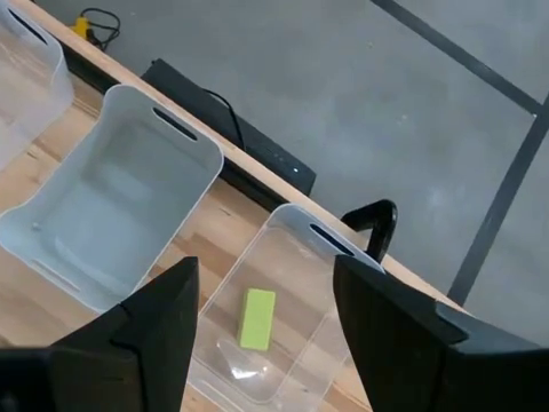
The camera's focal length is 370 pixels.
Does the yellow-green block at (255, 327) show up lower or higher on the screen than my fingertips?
Lower
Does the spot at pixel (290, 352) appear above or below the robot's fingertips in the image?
Below
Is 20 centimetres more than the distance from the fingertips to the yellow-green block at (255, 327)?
No
